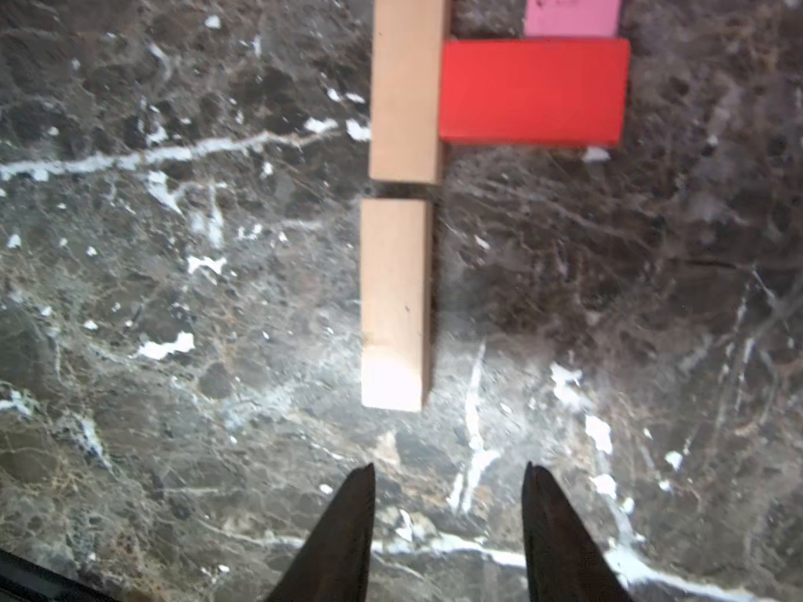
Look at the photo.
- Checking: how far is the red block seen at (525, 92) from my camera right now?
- 13.1 centimetres
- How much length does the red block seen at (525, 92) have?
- 6.0 centimetres
